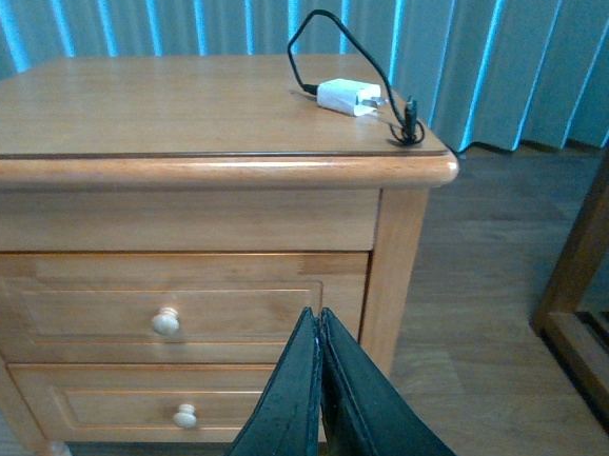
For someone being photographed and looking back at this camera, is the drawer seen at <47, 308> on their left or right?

right

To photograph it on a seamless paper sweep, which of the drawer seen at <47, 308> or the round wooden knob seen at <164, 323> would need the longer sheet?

the drawer

